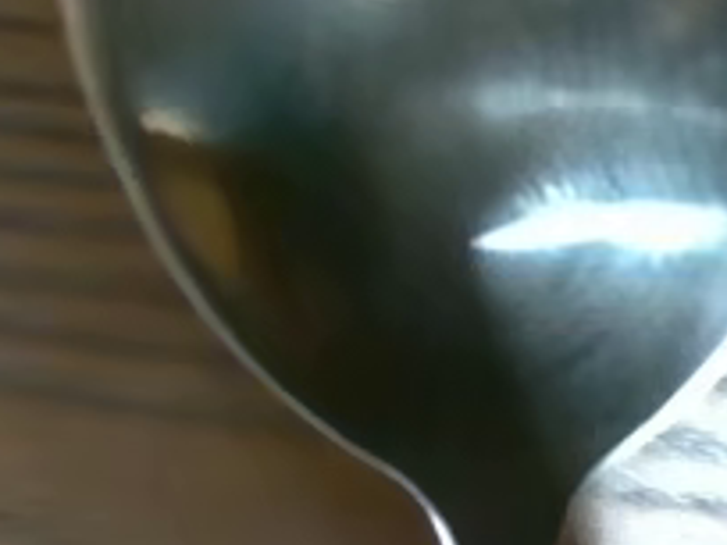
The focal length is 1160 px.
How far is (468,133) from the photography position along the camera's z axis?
7.5 cm

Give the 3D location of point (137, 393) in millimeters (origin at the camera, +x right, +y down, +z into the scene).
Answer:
(-16, 9, 86)

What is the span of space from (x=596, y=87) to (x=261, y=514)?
4.2cm

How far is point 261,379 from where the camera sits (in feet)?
0.279

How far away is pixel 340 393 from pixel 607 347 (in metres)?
0.019

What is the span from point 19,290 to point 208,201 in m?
0.015

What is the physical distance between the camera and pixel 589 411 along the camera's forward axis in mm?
83

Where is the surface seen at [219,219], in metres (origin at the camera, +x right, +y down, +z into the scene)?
(-0.009, -0.004, 0.079)

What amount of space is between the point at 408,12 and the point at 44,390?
0.126 ft

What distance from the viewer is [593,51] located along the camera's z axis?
72mm

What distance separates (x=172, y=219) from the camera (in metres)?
0.079

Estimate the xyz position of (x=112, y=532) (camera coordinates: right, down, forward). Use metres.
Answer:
(-0.019, 0.020, 0.093)

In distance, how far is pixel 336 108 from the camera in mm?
75

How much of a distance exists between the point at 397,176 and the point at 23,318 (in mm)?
28

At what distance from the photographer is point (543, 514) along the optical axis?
87 mm

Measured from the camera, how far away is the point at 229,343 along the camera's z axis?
8.4 centimetres

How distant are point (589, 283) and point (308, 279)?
0.063 ft

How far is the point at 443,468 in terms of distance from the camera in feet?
0.283
